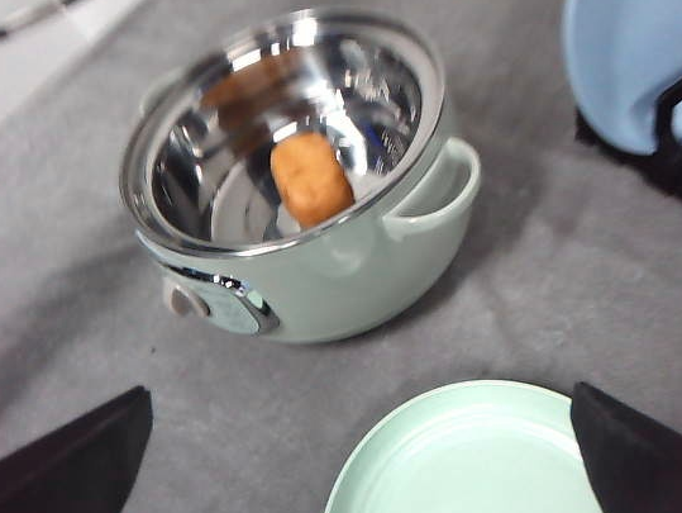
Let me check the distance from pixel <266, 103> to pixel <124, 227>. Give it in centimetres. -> approximately 22.8 centimetres
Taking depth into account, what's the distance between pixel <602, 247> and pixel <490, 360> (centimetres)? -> approximately 12.1 centimetres
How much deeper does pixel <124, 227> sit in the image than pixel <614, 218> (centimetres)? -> approximately 17.1 centimetres
